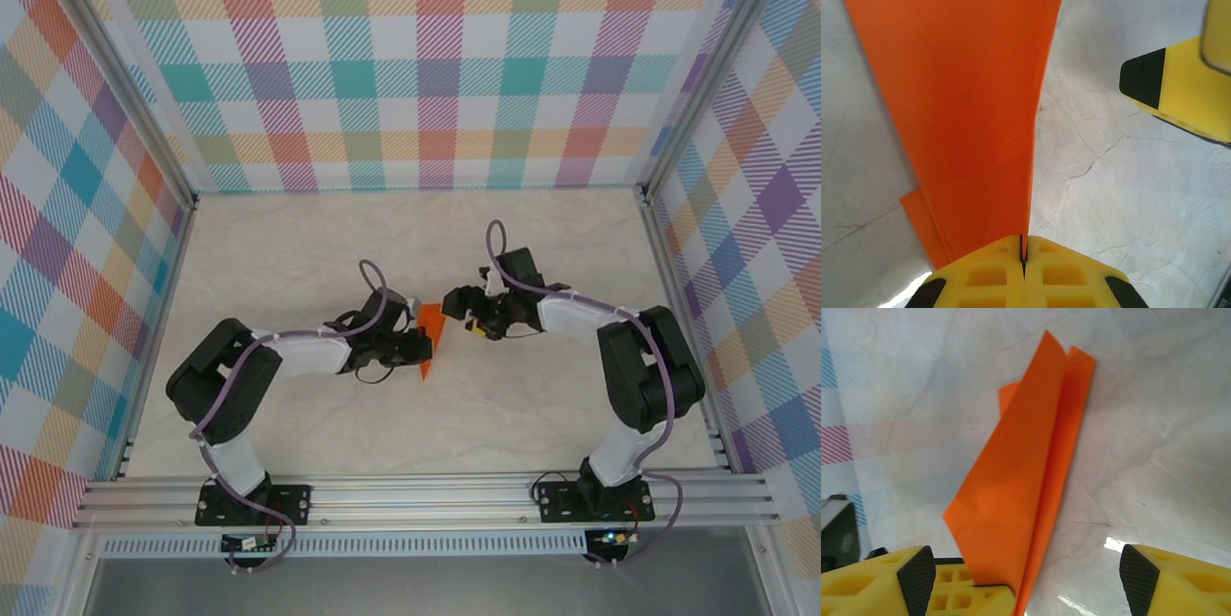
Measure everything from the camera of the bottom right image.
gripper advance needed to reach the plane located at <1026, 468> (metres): 0.044
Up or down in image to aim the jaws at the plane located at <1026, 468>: up
